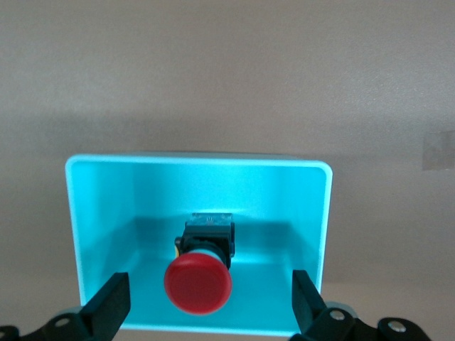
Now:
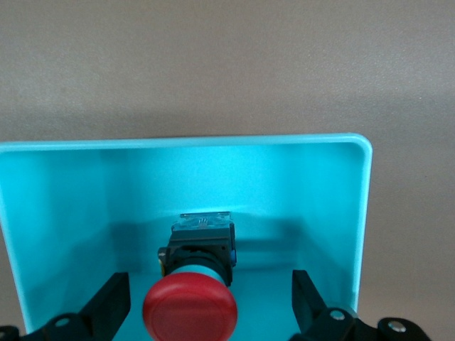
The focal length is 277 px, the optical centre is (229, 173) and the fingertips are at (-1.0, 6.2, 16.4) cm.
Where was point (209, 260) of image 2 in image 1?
[214, 247]
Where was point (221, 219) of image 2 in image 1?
[224, 219]
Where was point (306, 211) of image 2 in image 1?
[292, 217]
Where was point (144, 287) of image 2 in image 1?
[162, 266]
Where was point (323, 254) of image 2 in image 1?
[301, 250]
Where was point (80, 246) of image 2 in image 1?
[115, 232]
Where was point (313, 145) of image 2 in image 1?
[293, 168]
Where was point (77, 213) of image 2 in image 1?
[114, 207]
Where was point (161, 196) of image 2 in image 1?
[177, 198]
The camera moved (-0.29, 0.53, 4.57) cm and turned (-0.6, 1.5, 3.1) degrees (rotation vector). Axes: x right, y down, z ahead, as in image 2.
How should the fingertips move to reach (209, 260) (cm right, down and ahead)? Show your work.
In image 1: (214, 247)
Lens distortion: small
With the camera's turn undone = (214, 247) rotated by (0.6, -1.5, -3.1) degrees = (211, 245)
Parallax in y = 245 - 260 = -15 px
Pixels from centre = 245 - 173 = 72 px
Depth = (focal length * move down - pixels from centre * move ahead) / parallax = (277 * 0.53 - 72 * 4.57) / (-15) = (146.81 - 329.04) / (-15) = -182.23 / (-15) = 12.1 cm
Right of the camera = (x - centre x) * depth / focal length = (209 - 229) * 12.1 / 277 = -0.9 cm
Down from the camera = (y - centre y) * depth / focal length = (260 - 173) * 12.1 / 277 = 3.8 cm
Offset = (right, down, depth) - fingertips = (-0.9, 3.8, 12.1) - (-1.0, 6.2, 16.4) = (0.1, -2.4, -4.3) cm
Would the fingertips close on that exact spot? no
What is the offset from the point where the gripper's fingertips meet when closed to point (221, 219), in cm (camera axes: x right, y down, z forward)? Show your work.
In image 1: (224, 219)
Lens distortion: small
With the camera's turn undone = (224, 219) rotated by (0.6, -1.5, -3.1) degrees = (219, 216)
Parallax in y = 216 - 219 = -3 px, too small to triangulate
Depth by eye ~ 17.0 cm
Right of the camera = (x - centre x) * depth / focal length = (221 - 229) * 17.0 / 277 = -0.5 cm
Down from the camera = (y - centre y) * depth / focal length = (219 - 173) * 17.0 / 277 = 2.8 cm
Offset = (right, down, depth) - fingertips = (-0.5, 2.8, 17.0) - (-1.0, 6.2, 16.4) = (0.5, -3.4, 0.6) cm
Would the fingertips close on that exact spot? no
